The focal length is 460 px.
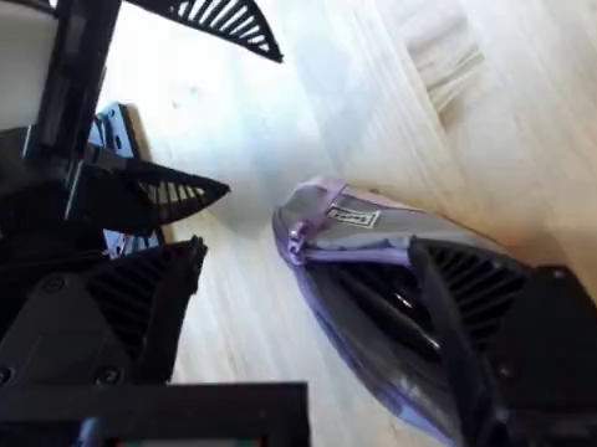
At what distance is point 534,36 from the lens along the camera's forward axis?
31.0cm

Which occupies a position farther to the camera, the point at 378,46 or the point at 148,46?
the point at 148,46

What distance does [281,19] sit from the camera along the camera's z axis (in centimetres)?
40.6

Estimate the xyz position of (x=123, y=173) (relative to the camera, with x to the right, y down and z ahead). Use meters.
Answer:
(-0.110, -0.032, 0.288)

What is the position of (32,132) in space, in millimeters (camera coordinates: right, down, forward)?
(-137, -47, 235)

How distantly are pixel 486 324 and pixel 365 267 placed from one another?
179 mm

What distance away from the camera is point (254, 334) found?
41.5 cm

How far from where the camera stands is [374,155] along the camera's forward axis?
14.26 inches

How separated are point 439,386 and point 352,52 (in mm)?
263

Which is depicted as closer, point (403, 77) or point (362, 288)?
point (362, 288)

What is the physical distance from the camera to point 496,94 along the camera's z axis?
1.052ft

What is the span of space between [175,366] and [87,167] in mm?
260

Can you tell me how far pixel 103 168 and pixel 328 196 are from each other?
0.147 metres

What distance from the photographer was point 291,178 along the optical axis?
0.398 metres

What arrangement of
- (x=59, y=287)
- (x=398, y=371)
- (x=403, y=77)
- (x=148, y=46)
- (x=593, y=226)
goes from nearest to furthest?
(x=59, y=287) → (x=398, y=371) → (x=593, y=226) → (x=403, y=77) → (x=148, y=46)

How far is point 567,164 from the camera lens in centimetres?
30.0

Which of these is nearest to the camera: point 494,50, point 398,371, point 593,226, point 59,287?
point 59,287

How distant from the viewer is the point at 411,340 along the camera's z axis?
288mm

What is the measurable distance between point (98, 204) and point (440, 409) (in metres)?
0.234

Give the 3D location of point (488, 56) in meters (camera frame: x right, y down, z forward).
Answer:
(0.136, -0.120, 0.324)

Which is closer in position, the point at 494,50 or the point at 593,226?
the point at 593,226

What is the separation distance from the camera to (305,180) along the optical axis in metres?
0.392

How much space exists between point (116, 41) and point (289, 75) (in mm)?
234
